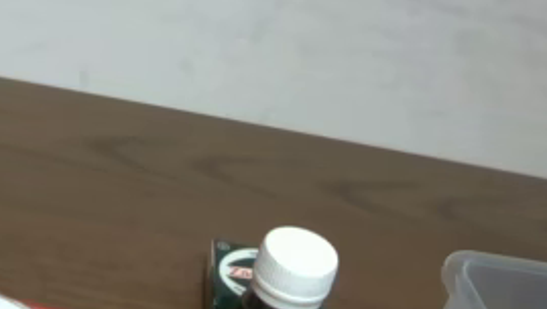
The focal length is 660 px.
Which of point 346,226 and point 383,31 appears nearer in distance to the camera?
point 346,226

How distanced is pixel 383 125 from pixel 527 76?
131 millimetres

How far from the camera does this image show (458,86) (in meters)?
0.628

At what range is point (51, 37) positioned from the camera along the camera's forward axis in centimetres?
56.3

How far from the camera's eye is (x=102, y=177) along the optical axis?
0.473m

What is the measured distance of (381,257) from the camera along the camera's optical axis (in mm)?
480

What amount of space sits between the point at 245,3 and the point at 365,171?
0.179 meters

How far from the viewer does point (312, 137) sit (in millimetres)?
637

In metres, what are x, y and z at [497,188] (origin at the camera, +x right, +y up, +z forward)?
(0.203, -0.033, 0.642)

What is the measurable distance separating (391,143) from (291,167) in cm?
12.7

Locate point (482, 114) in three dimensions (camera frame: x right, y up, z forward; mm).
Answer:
(189, 35, 645)

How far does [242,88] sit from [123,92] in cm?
10.8

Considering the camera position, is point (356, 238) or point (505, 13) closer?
point (356, 238)

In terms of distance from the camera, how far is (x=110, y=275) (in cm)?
37.8

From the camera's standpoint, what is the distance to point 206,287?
0.378 metres

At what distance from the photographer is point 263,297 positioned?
25.0cm

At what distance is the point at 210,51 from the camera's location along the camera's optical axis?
585mm

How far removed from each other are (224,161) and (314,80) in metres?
0.121

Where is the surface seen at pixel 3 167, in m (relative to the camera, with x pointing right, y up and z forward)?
(-0.192, -0.009, 0.448)

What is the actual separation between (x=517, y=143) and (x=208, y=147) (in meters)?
0.301

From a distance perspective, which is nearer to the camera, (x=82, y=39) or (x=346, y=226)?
(x=346, y=226)
